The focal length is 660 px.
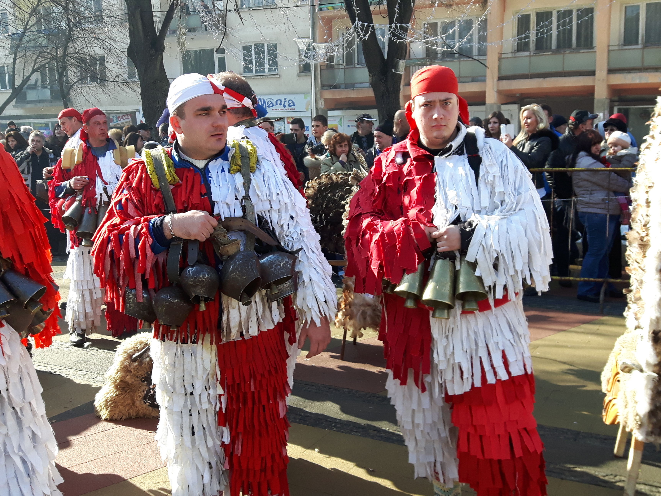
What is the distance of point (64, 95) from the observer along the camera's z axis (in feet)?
86.2

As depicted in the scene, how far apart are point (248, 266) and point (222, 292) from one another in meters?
0.16

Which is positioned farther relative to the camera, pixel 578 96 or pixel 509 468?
pixel 578 96

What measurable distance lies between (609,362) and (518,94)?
2209cm

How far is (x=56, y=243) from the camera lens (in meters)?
12.3

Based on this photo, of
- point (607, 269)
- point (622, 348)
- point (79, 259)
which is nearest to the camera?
point (622, 348)

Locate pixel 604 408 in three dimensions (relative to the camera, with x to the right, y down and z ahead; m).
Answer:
(1.48, 0.86, 3.56)

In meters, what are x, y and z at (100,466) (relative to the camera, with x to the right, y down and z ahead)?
(-1.25, 1.19, 3.65)

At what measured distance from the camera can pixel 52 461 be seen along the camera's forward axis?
9.57 feet

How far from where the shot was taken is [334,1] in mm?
19392

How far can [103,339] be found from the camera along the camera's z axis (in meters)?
6.28

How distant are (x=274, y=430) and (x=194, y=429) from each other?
13.4 inches

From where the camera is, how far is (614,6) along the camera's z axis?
72.2ft

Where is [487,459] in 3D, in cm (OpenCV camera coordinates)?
(64, 86, 269)

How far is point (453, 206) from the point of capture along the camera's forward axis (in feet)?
9.29

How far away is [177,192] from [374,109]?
24.6 m

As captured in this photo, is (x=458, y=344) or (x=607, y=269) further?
(x=607, y=269)

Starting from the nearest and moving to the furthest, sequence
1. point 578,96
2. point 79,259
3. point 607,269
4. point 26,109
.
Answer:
point 79,259 → point 607,269 → point 578,96 → point 26,109

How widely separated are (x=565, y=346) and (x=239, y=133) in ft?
11.6

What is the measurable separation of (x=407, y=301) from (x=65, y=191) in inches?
166

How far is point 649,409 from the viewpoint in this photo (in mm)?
2906

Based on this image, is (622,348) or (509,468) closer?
(509,468)

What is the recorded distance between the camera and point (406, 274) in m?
2.77
